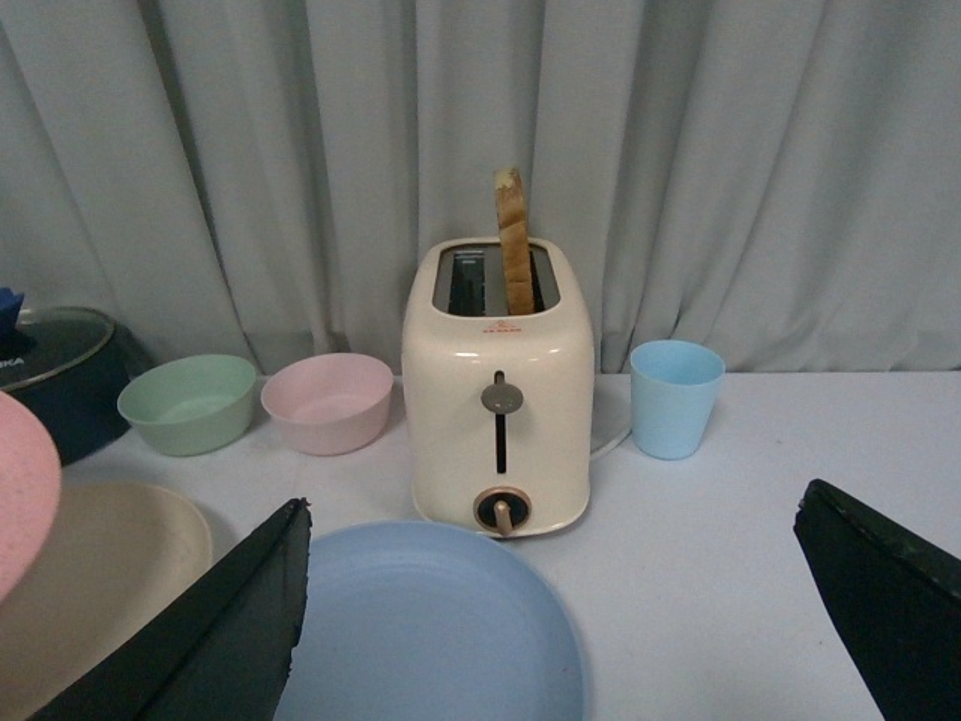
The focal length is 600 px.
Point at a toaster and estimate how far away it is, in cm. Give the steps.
Location: (499, 383)
Edges: (404, 386), (592, 386)
Apparent span = 592 - 404 = 188 px
True span ~ 12.3 cm
Distance = focal length * true span / apparent span = 600 * 12.3 / 188 = 39.3 cm
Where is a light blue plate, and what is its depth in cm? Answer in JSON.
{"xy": [431, 624], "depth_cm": 37.7}
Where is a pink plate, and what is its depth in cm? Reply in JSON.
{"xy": [27, 451], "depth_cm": 35.7}
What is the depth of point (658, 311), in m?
0.58
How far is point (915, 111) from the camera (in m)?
0.47
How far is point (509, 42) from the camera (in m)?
0.47
